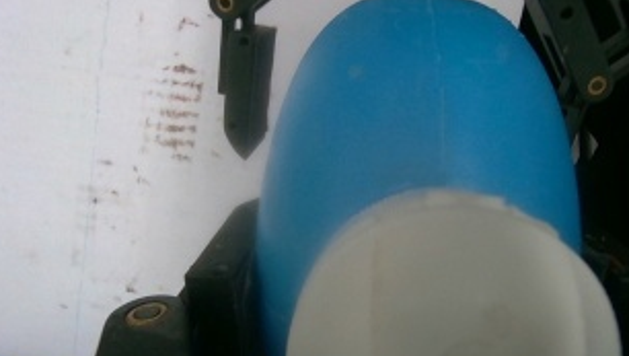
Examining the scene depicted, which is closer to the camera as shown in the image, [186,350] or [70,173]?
[186,350]

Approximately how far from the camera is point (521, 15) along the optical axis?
0.320m

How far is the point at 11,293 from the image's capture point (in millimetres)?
383

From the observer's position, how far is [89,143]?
362mm

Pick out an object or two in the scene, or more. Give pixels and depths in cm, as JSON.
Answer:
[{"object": "white cap", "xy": [455, 330], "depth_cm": 4.8}, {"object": "bottle", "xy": [424, 105], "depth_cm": 6.4}]

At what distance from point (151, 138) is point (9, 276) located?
167mm

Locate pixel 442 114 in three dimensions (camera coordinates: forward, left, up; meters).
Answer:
(0.063, -0.019, 0.009)

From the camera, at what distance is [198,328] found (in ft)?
0.241

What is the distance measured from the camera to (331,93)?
2.76 inches

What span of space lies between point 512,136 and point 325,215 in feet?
0.099

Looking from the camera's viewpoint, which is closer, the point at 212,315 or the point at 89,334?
the point at 212,315

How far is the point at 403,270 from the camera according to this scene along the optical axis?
5.1 cm

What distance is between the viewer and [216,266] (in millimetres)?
74

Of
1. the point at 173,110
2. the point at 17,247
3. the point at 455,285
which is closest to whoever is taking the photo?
the point at 455,285

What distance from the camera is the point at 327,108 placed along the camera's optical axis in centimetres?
7.0

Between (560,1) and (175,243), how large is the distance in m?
0.320

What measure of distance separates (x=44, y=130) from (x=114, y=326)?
0.350 m

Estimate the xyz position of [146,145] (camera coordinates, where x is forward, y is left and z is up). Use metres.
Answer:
(0.358, 0.128, 0.025)
